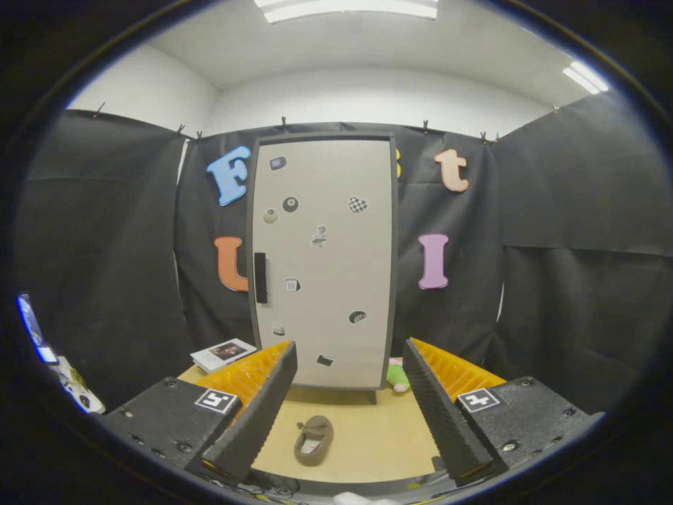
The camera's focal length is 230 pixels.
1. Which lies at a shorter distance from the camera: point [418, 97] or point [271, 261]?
point [271, 261]
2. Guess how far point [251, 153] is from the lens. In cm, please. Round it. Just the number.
109
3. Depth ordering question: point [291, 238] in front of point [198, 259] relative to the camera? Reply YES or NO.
YES
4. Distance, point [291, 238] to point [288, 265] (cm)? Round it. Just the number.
8
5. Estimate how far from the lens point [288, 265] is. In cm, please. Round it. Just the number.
60
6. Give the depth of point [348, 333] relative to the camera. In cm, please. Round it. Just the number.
60
